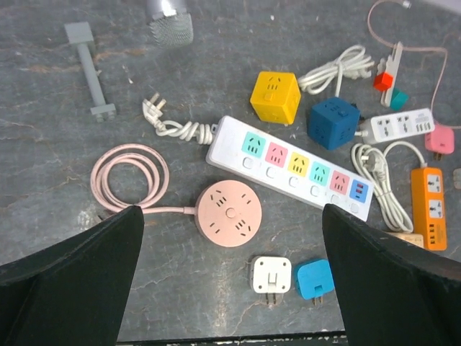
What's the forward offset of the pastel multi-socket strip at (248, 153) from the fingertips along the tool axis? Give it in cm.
The forward distance from the fingertips along the tool axis to the pastel multi-socket strip at (248, 153) is 25.6 centimetres.

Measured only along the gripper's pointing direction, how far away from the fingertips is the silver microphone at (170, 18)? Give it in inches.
Projected onto the approach axis, the distance from the fingertips to the silver microphone at (170, 18) comes to 9.5 inches.

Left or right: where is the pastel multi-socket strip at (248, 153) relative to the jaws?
The pastel multi-socket strip at (248, 153) is positioned to the gripper's right.

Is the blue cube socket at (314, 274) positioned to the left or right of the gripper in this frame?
Compared with the jaws, the blue cube socket at (314, 274) is off to the right.

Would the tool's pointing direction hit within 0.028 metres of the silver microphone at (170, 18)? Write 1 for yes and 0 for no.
0

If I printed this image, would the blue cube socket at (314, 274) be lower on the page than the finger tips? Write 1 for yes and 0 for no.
1.

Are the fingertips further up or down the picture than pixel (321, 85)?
In the picture, the fingertips appear further down.

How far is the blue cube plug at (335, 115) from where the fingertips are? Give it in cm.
The gap from the gripper tips to the blue cube plug at (335, 115) is around 40.4 centimetres.

